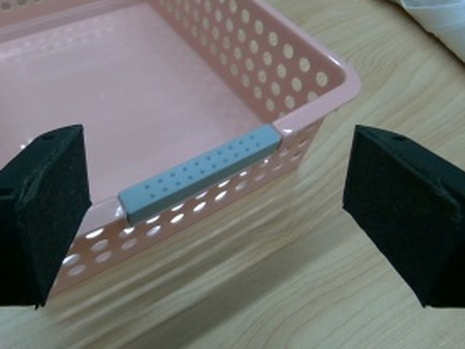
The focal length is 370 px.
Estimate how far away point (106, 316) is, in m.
0.196
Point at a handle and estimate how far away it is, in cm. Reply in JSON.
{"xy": [197, 172], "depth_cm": 15.6}
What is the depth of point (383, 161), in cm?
8.7
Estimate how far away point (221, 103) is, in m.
0.295
